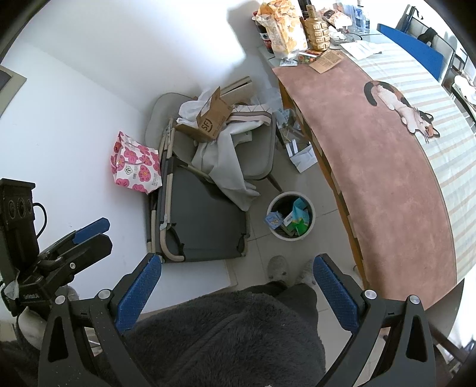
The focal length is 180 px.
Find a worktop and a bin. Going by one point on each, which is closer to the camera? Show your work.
Worktop: pixel (386, 166), depth ≈ 35.0 cm
Bin: pixel (308, 205), depth ≈ 88.4 cm
Depths: 35.0 < 88.4
Answer: worktop
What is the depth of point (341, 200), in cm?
52.5
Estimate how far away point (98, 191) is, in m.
0.517
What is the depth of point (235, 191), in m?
0.932
